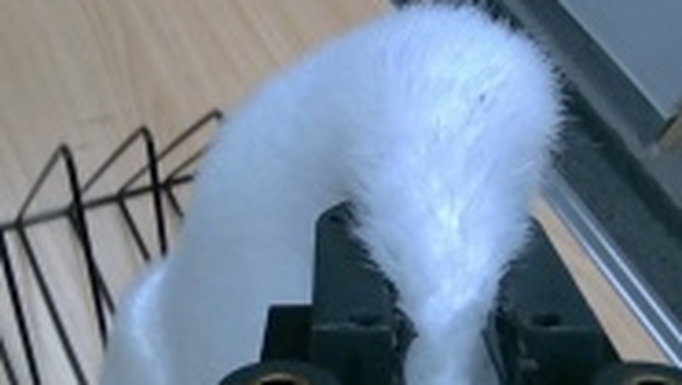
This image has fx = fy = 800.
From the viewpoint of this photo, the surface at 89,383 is 0.429 m away.
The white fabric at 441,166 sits 0.105 m from the camera.
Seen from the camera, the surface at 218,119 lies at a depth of 0.567 m.
